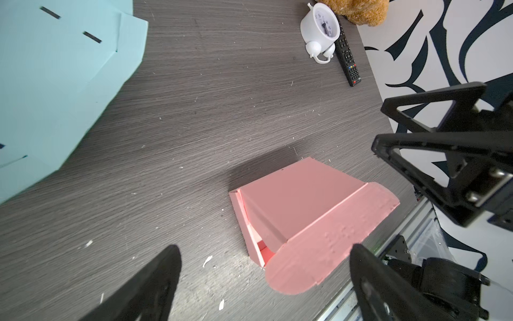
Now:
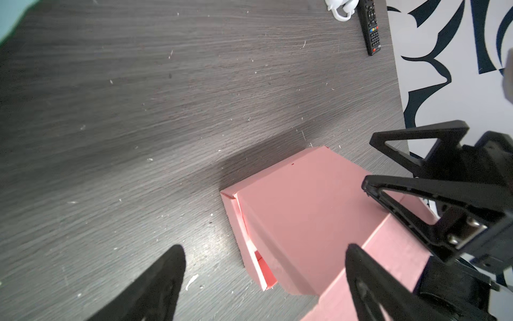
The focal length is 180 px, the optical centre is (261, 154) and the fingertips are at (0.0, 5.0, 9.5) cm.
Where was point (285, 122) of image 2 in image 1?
[279, 141]
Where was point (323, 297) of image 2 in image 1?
[291, 239]
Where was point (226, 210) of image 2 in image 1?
[233, 207]
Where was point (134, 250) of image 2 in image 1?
[168, 230]
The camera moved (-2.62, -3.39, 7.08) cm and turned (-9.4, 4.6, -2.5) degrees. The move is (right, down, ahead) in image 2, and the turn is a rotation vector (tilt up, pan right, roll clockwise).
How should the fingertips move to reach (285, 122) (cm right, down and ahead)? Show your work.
Match in image 1: (279, 141)
Lens distortion: small
Corrected for the turn = (279, 141) rotated by (9.4, -4.6, 2.5) degrees = (266, 111)
Parallax in x = 266 − 285 = -19 px
Pixels from centre = 266 − 261 = 5 px
Depth = (focal length × move right − pixels from centre × move ahead) ÷ parallax = (180 × (-2.62) − 5 × 7.08) ÷ (-19) = (-471.6 − 35.4) ÷ (-19) = -507 ÷ (-19) = 26.7 cm
Right of the camera ≈ 3.6 cm
Down from the camera ≈ -4.4 cm
From the fingertips = (right, down, depth) − fingertips = (3.6, -4.4, 26.7) − (0.0, 5.0, 9.5) = (3.6, -9.4, 17.2) cm
Between the fingers? no
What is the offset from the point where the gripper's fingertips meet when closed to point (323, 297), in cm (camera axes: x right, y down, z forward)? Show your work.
Match in image 1: (291, 239)
Lens distortion: small
Corrected for the turn = (291, 239) rotated by (9.4, -4.6, 2.5) degrees = (272, 205)
Parallax in y = 205 − 297 = -92 px
Pixels from centre = 205 − 154 = 51 px
Depth = (focal length × move down − pixels from centre × move ahead) ÷ parallax = (180 × (-3.39) − 51 × 7.08) ÷ (-92) = (-610.2 − 361.08) ÷ (-92) = -971.28 ÷ (-92) = 10.6 cm
Right of the camera ≈ 3.6 cm
Down from the camera ≈ 7.9 cm
From the fingertips = (right, down, depth) − fingertips = (3.6, 7.9, 10.6) − (0.0, 5.0, 9.5) = (3.6, 2.9, 1.1) cm
Between the fingers? no
